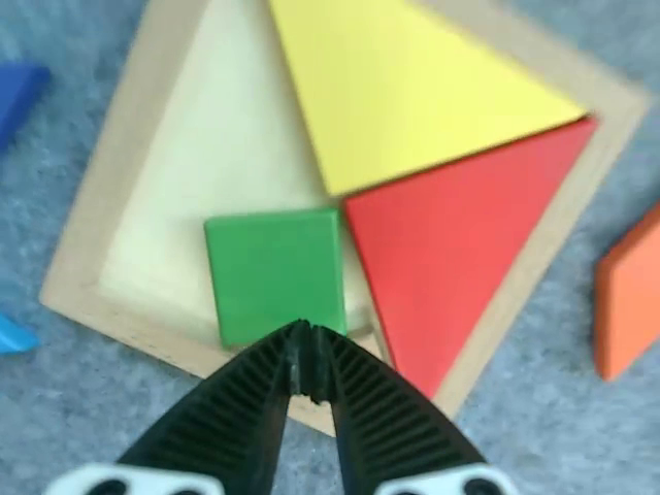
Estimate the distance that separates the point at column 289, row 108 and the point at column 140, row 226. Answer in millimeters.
approx 52 millimeters
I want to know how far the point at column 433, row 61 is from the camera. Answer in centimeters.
Roughly 11.7 centimeters from the viewpoint.
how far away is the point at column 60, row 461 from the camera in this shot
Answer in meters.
It's roughly 0.145 meters from the lens.
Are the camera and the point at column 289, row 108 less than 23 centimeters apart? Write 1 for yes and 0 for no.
1
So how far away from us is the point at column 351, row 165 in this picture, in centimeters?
12.1 centimeters, roughly.
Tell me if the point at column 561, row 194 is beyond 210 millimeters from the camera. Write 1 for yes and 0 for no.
0
